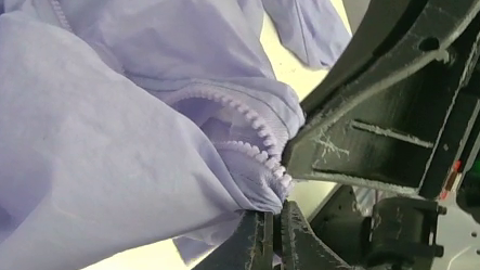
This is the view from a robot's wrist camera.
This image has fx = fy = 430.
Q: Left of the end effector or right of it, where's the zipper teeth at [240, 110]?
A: left
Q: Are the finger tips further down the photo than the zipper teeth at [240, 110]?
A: yes
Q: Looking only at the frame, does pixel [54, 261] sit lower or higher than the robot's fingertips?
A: lower
